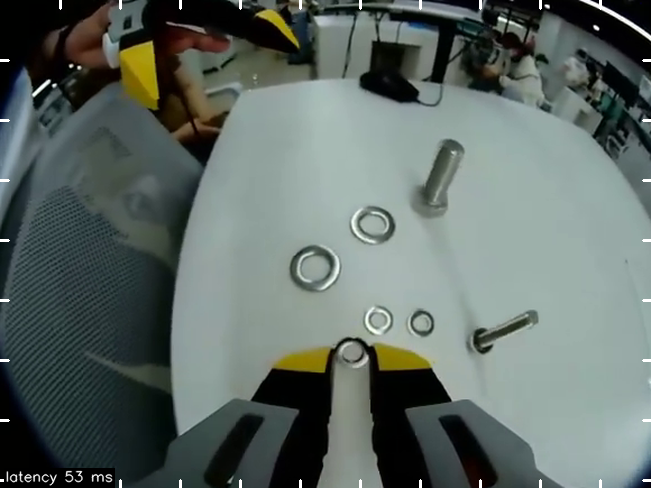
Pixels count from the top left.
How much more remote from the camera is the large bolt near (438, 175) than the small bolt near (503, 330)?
6.0 centimeters.

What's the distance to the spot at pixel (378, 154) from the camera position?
24.1 centimeters.

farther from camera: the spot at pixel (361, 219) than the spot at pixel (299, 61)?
No.

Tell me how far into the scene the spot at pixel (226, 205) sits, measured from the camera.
21.0 centimeters.

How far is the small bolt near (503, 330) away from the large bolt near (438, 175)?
12.0 centimeters.

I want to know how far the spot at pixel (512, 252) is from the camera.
16.7 centimeters.

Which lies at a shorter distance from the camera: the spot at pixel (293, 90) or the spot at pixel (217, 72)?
The spot at pixel (293, 90).

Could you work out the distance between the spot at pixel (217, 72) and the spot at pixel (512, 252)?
492.4 centimeters.

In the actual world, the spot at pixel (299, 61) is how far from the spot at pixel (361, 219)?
384.2 centimeters.

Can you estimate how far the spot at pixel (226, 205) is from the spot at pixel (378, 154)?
16.6 centimeters.

